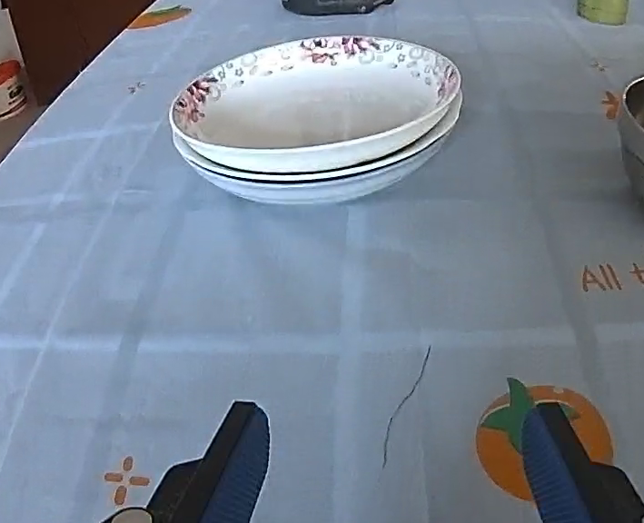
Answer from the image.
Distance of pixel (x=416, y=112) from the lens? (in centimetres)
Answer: 34.9 cm.
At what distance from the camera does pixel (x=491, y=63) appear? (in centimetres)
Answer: Pixel (x=491, y=63) sits about 44.6 cm away.
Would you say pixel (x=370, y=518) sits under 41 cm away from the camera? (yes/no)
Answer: yes
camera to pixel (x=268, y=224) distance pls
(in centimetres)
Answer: Looks like 30.9 cm.
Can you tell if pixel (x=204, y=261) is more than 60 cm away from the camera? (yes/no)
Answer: no
